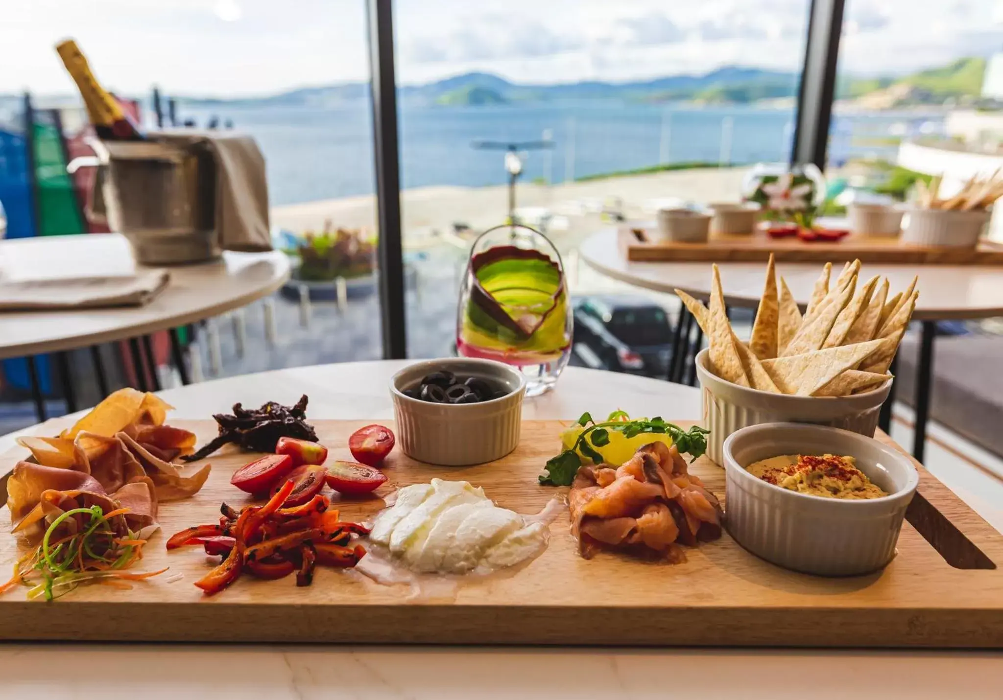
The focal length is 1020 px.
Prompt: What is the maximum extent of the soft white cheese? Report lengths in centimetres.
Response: 9.0

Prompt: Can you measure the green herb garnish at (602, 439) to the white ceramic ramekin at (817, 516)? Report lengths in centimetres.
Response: 14.8

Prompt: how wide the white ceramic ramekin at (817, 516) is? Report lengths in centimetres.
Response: 9.1

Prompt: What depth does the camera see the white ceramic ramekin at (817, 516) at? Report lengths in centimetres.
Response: 50.6

